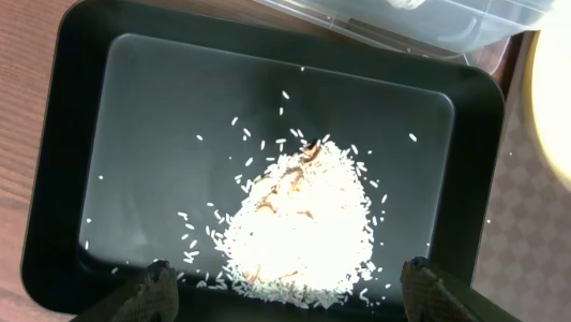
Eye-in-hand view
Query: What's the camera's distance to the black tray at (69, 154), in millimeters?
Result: about 219 millimeters
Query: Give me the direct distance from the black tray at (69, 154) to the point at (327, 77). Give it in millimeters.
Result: about 177 millimeters
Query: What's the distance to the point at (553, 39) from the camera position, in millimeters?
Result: about 246 millimeters
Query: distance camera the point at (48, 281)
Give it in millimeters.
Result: about 214 millimeters
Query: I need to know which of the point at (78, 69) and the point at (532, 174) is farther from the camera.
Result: the point at (532, 174)
